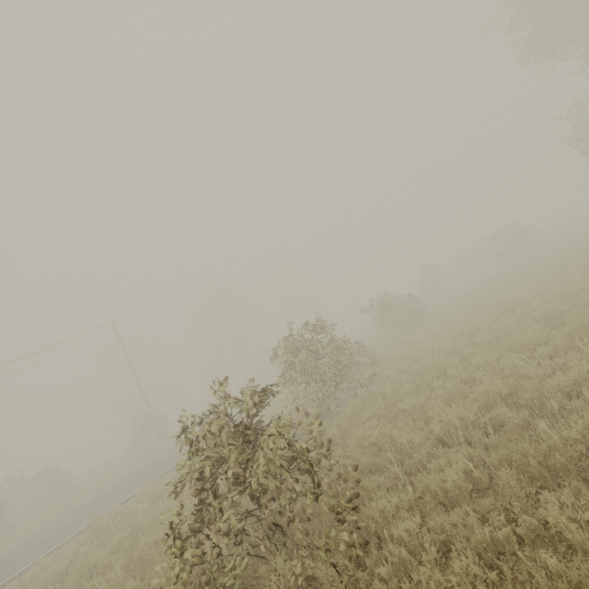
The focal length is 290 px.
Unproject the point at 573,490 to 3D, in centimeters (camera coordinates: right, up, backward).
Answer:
(328, -230, -346)

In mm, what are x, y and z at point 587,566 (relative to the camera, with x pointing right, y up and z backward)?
(2428, -2253, -2439)

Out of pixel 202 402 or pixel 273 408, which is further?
pixel 202 402

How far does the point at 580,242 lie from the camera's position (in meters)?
17.7

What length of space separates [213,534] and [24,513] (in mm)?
34741

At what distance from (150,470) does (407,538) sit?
16357mm

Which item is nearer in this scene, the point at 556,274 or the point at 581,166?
the point at 556,274

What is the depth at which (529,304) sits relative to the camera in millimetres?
11180

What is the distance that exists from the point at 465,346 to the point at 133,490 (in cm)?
1568

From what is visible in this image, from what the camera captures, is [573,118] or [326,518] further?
[573,118]

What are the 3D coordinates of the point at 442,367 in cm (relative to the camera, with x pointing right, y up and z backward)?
(439, -217, -875)

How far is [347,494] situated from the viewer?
13.8 ft

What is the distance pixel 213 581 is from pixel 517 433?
5.09m

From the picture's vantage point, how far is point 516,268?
20047 millimetres

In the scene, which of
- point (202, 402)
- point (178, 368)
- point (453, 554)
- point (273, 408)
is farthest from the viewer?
point (178, 368)

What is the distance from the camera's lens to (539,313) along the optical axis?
8.73 meters

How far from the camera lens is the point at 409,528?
12.8 feet

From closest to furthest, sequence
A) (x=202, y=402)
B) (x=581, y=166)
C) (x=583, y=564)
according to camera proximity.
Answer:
(x=583, y=564)
(x=202, y=402)
(x=581, y=166)

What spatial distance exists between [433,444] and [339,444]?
9.72 ft
